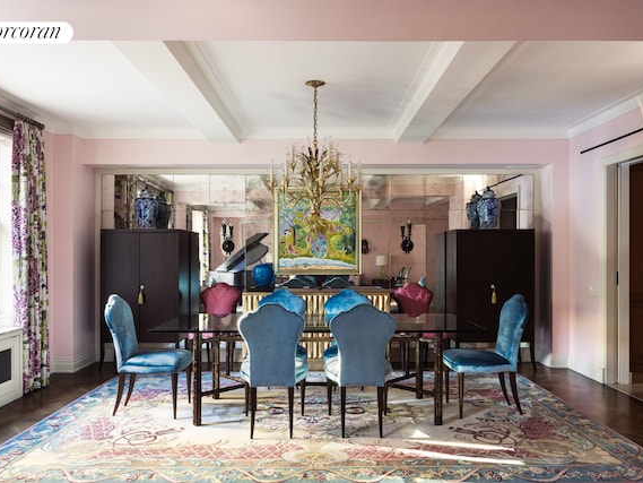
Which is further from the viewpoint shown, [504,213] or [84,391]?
[504,213]

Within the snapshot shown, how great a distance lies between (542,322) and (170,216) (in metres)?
4.64

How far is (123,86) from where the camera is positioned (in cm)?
451

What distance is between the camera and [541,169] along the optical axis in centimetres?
656

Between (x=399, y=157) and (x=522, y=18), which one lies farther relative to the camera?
(x=399, y=157)

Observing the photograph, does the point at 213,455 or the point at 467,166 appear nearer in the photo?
the point at 213,455

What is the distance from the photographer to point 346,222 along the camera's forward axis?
6596 millimetres

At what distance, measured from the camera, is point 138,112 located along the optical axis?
539 cm

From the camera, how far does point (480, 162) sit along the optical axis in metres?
6.26

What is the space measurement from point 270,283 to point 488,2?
4447 millimetres

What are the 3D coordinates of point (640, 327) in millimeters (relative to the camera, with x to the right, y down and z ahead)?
(3625, 977, 6187)

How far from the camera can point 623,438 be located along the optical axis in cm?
382

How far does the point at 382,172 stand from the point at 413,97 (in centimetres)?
177

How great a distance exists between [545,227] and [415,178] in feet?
5.39

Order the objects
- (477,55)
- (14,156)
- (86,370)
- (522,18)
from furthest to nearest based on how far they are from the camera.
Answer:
1. (86,370)
2. (14,156)
3. (477,55)
4. (522,18)

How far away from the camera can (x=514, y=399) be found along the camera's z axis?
4432mm

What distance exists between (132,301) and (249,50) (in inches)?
136

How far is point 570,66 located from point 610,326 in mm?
2794

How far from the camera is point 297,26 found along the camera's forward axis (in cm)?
257

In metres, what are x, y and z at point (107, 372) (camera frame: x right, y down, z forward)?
(-2.35, 1.44, 5.87)

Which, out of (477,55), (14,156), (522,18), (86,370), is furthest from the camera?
(86,370)

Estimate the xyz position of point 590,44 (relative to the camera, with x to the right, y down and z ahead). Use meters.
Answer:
(1.80, -1.32, 3.63)

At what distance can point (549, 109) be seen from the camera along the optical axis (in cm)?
537
